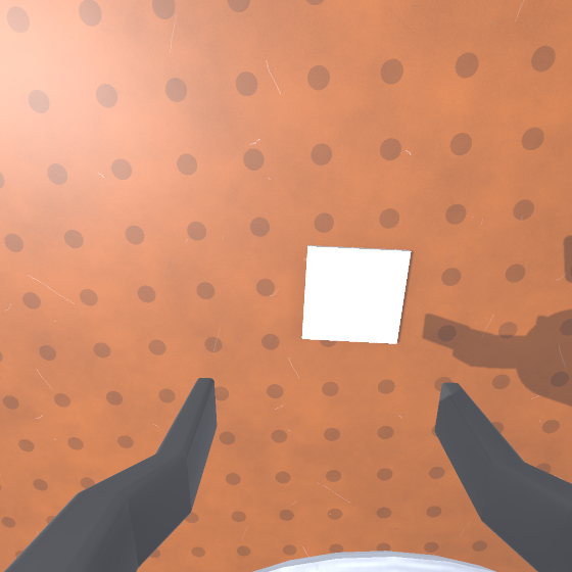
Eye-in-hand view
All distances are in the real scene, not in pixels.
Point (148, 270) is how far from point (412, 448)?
Straight line: 9.3 inches.

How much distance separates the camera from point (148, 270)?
9.8 inches, roughly.

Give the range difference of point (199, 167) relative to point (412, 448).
About -2.5 inches.

